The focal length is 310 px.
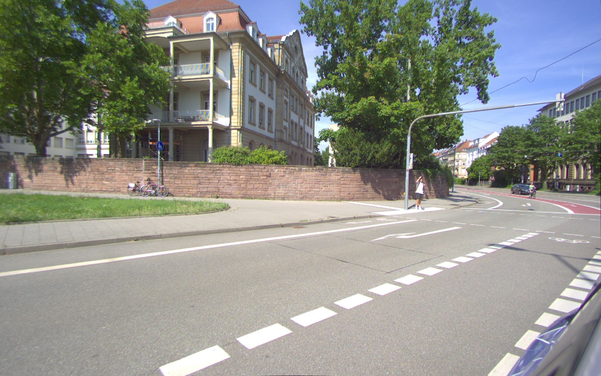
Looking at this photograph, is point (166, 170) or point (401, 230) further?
point (166, 170)

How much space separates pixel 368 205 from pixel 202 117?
2159 cm

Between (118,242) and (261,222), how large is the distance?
14.6ft

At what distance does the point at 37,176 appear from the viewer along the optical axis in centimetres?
2194

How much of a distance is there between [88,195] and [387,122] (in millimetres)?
20084

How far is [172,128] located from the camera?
30.8m

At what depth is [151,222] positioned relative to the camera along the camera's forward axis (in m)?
9.56

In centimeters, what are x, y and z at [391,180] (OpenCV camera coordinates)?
(729, -33, 2376)

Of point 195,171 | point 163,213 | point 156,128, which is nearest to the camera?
point 163,213

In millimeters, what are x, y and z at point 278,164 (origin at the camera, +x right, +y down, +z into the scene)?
(-1209, -1214, 20319)

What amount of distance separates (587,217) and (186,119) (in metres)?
30.0

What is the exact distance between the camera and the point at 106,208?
425 inches

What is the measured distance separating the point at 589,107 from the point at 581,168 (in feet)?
62.2

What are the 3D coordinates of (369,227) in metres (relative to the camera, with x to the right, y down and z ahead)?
(2.52, 1.43, 10.67)

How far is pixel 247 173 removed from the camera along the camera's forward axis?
2002 cm

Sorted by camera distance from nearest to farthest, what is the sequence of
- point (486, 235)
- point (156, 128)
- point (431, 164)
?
1. point (486, 235)
2. point (431, 164)
3. point (156, 128)

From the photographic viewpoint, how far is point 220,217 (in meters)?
11.4

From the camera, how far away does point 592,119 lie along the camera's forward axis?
46840 millimetres

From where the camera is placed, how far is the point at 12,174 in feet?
73.0

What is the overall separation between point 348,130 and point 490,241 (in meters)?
15.5

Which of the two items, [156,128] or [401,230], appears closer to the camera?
[401,230]

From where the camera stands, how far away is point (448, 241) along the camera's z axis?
26.9 ft

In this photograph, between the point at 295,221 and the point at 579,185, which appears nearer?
the point at 295,221
